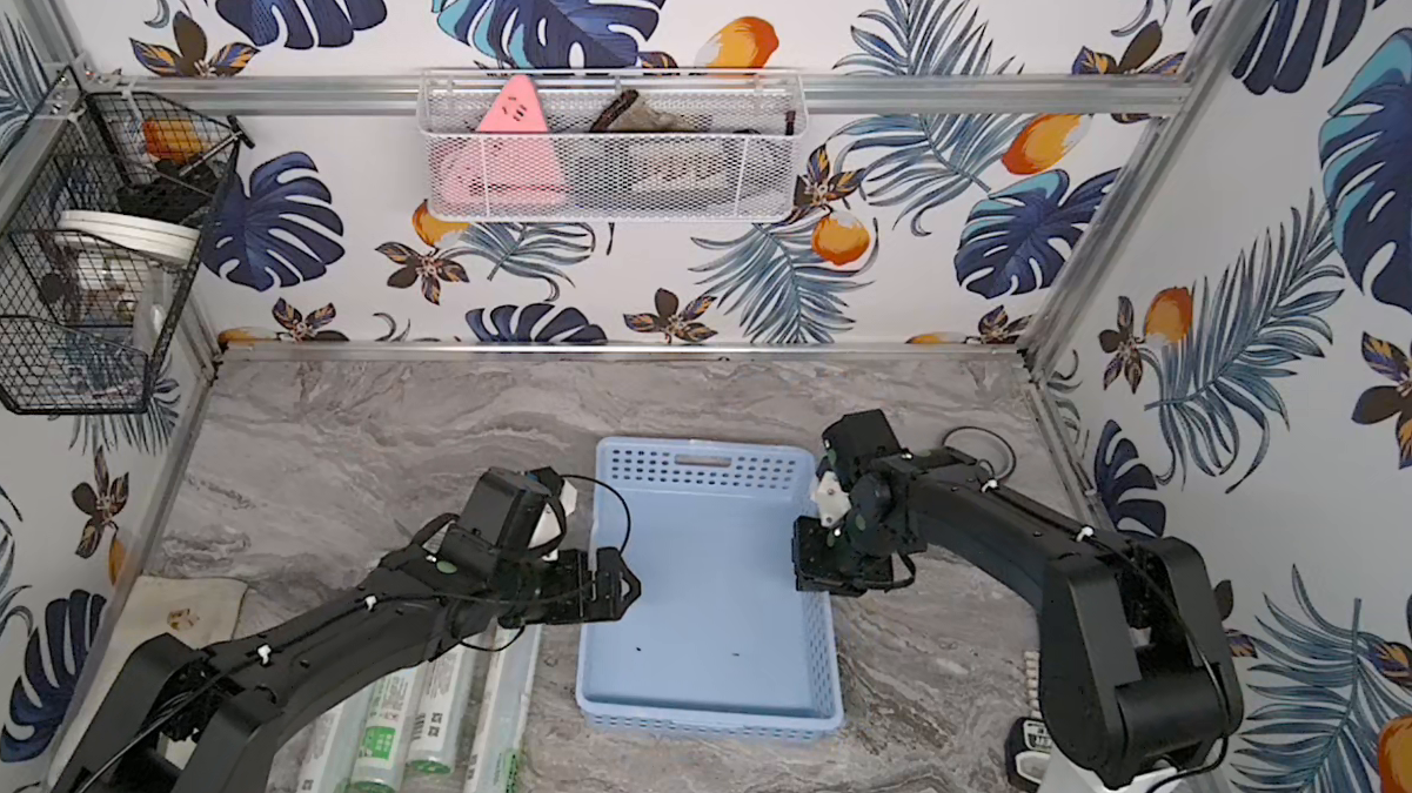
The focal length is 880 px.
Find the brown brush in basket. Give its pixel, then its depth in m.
(626, 113), 0.923 m
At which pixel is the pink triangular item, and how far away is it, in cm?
(517, 106), 90.0 cm
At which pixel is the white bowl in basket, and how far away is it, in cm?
(155, 235), 81.5 cm
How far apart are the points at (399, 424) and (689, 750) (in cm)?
55.4
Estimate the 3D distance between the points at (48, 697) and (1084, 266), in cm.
132.1
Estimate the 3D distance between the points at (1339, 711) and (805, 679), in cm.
45.8
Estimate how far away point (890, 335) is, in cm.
128.2
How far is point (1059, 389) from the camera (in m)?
1.237
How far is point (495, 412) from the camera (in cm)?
117.5
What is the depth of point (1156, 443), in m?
1.022
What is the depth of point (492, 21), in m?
0.912
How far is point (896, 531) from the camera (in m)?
0.734
